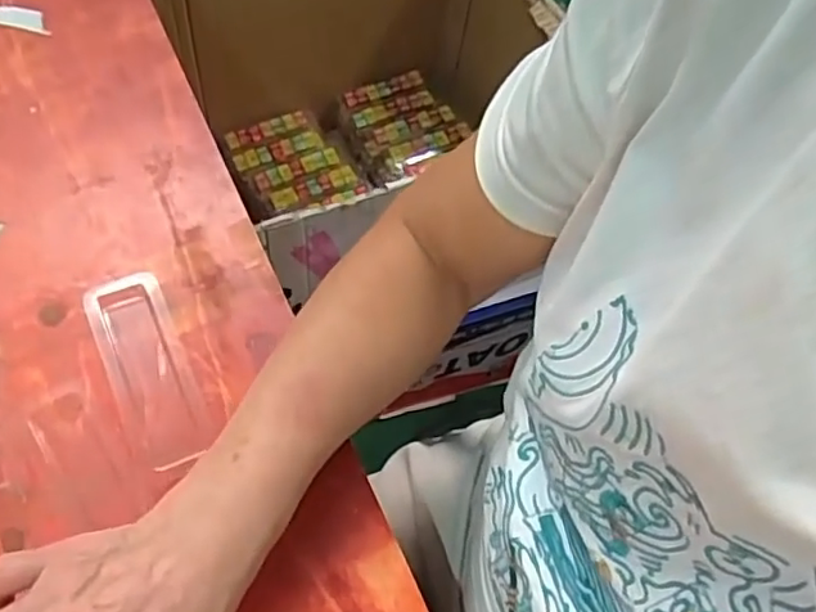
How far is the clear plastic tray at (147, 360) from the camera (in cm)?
44.2
